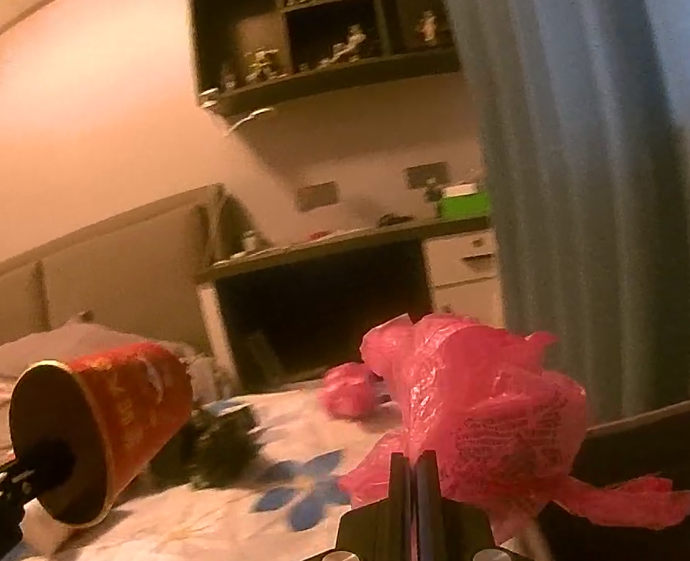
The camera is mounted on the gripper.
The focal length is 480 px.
In the real scene, the spot at pixel x=478, y=301 and the pink plastic bag at x=492, y=418 are separated by 1.30 meters, point to point.
As far as I can tell, the pink plastic bag at x=492, y=418 is 0.12 meters from the camera.
The distance between the lens and the spot at pixel x=187, y=188 is 1.94 meters.
Out of the spot at pixel x=436, y=122 and the spot at pixel x=455, y=474, the one further from the camera is the spot at pixel x=436, y=122.
Measured from the camera, the spot at pixel x=478, y=301 is 1.37 meters away.
Of the spot at pixel x=303, y=486 and the spot at pixel x=599, y=240, the camera is farther from the spot at pixel x=599, y=240.
The camera is separated from the spot at pixel x=66, y=239 by 1.93 meters.
From the spot at pixel x=187, y=188 to the spot at pixel x=436, y=122 it is 1.06 meters.
